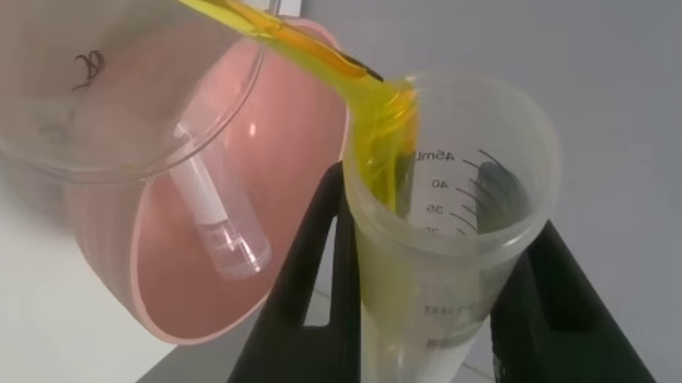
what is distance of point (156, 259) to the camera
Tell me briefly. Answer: Maybe 23.9 centimetres.
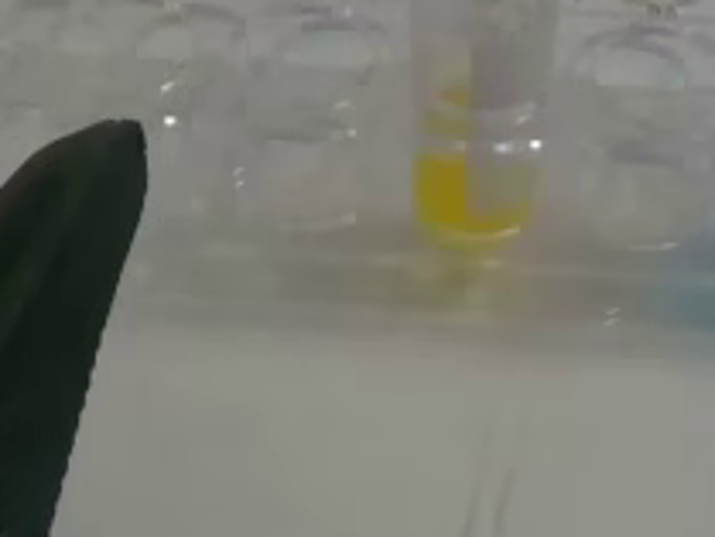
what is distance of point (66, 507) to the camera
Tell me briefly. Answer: Maybe 25.2 centimetres.
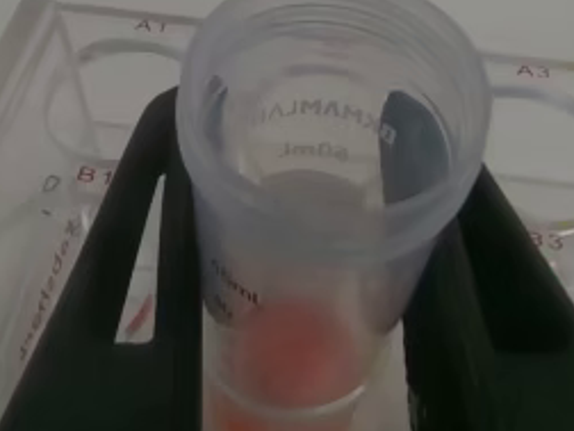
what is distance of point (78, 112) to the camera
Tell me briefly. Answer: Maybe 22.7 centimetres.
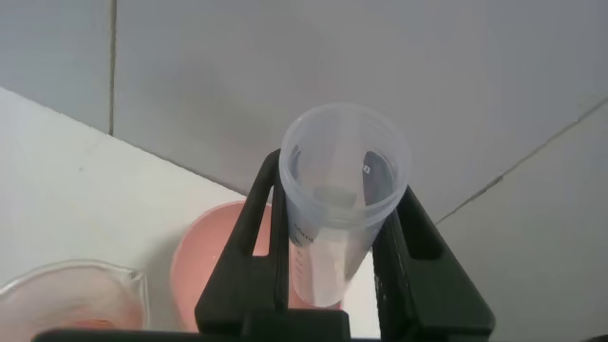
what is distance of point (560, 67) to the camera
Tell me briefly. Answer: Maybe 23.4 centimetres.
